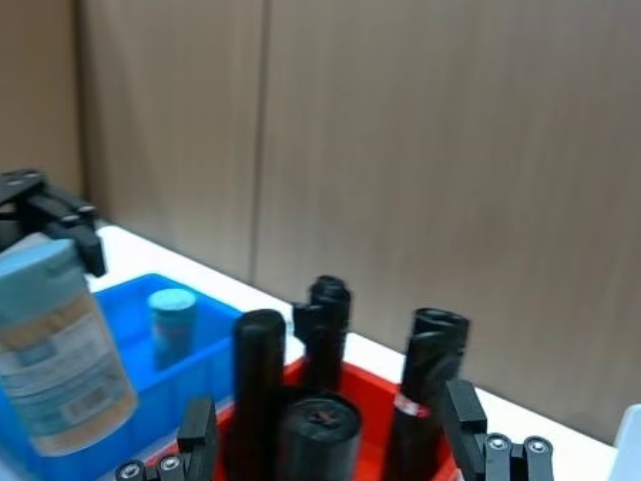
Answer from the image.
[INFO] the spot at pixel (40, 120) depth value: 35 inches
[INFO] camera-to-spot at pixel (633, 236) distance: 20 inches
[INFO] depth offset the spot at pixel (465, 191) relative to the spot at pixel (268, 407): 7 inches
[INFO] sensor-to-spot at pixel (228, 43) distance: 28 inches
[INFO] nearer to lens (the spot at pixel (217, 63) / the spot at pixel (205, 306)): The spot at pixel (205, 306)
[INFO] Distance (the spot at pixel (205, 306), the spot at pixel (40, 120)): 20 inches
